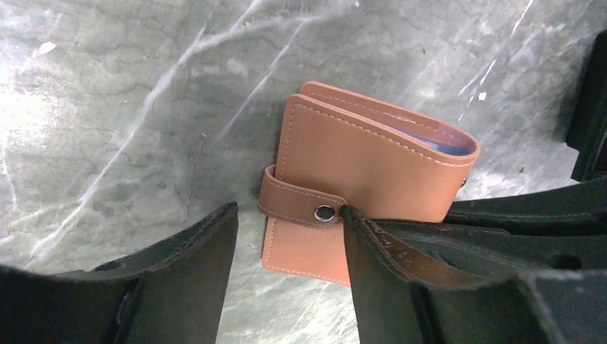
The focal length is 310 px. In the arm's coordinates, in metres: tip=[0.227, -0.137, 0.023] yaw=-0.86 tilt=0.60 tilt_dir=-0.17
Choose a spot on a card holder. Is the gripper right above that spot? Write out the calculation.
Card holder: at (366, 179)
Where the gripper would land: (289, 210)
Error right in the image ≈ 0.026 m
Error up in the image ≈ 0.023 m
Image right, in the arm's axes = (cos(yaw), sin(yaw)) = (cos(-0.86), sin(-0.86)) = (0.652, -0.758)
Image up, in the arm's axes = (-sin(yaw), cos(yaw)) = (0.758, 0.652)
Move = error right · image right + error up · image up = 0.026 · (0.652, -0.758) + 0.023 · (0.758, 0.652) = (0.034, -0.005) m
New position = tip + move = (0.227, -0.137) + (0.034, -0.005) = (0.261, -0.142) m
Distance to move = √(0.034² + (-0.005)²) = 0.034 m
Lined up (within 0.02 m)? 0.034 ≥ 0.02, so no
